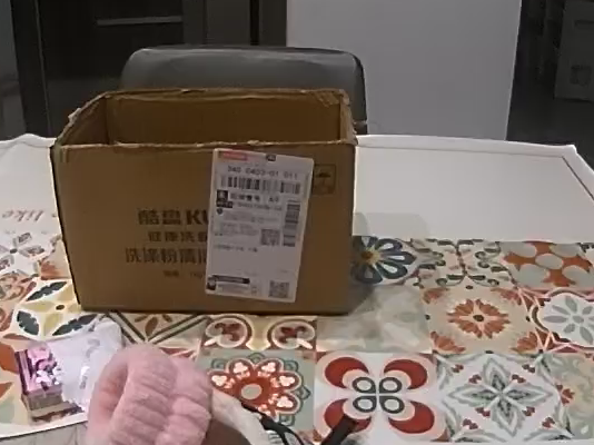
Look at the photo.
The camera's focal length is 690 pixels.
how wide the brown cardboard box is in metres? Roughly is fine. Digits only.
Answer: 0.23
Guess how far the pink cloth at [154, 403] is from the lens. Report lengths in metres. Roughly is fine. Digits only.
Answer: 0.35
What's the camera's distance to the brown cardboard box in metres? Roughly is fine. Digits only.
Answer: 0.49
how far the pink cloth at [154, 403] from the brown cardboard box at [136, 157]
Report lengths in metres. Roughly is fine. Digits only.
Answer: 0.22
